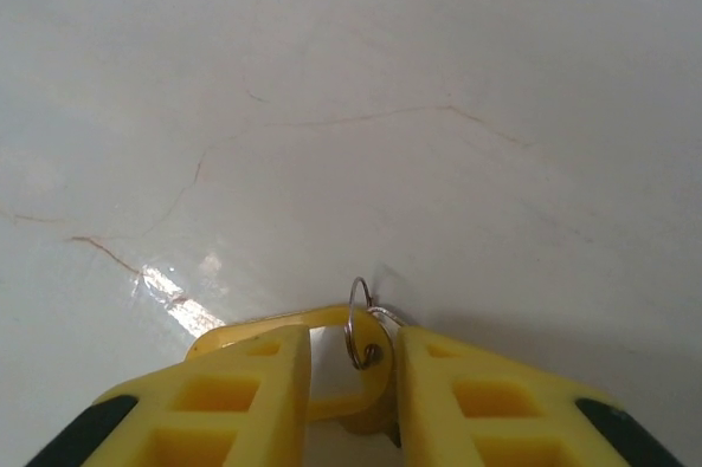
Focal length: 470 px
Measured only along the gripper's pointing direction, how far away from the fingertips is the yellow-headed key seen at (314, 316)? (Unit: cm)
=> 1
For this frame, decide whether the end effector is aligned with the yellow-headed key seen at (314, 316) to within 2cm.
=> yes
